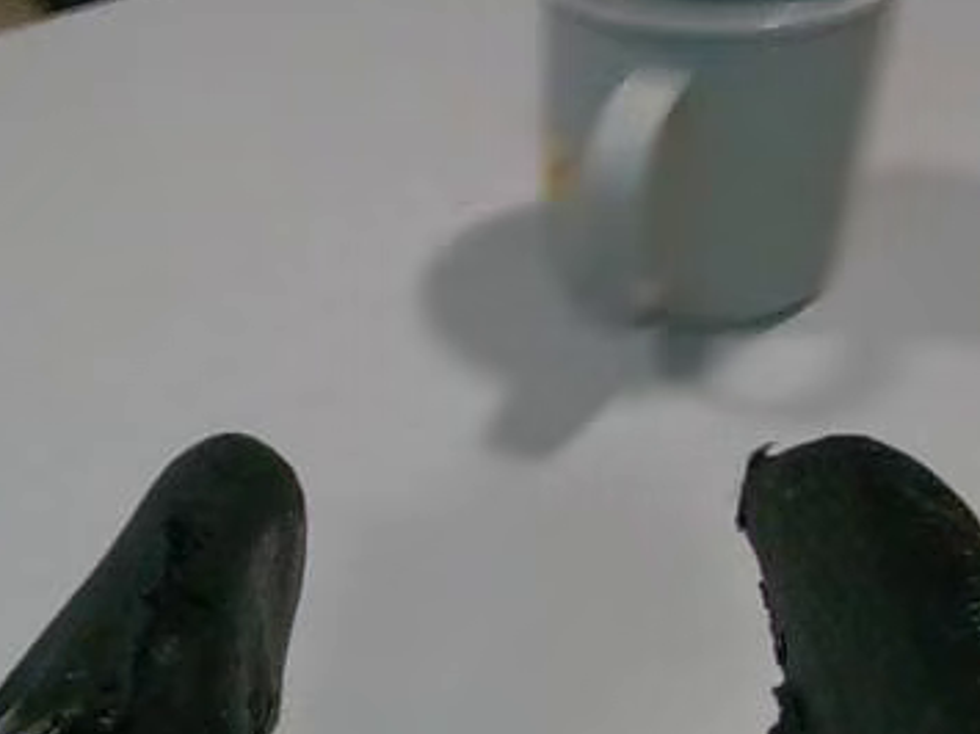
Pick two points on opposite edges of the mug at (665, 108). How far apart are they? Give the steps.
Actual size ≈ 7.2 cm
Edge pixels: (543, 90), (860, 139)
Apparent size = √((860 − 543)² + (139 − 90)²) = 321 px
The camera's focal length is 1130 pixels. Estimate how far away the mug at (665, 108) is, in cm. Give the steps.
Depth = focal length × actual size ÷ apparent size = 1130 × 7.2 ÷ 321 = 25.3 cm
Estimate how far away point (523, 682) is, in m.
0.202
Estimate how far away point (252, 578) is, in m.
0.082
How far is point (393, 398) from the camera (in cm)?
26.5
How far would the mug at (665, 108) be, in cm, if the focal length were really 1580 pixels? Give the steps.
Depth = focal length × actual size ÷ apparent size = 1580 × 7.2 ÷ 321 = 35.4 cm
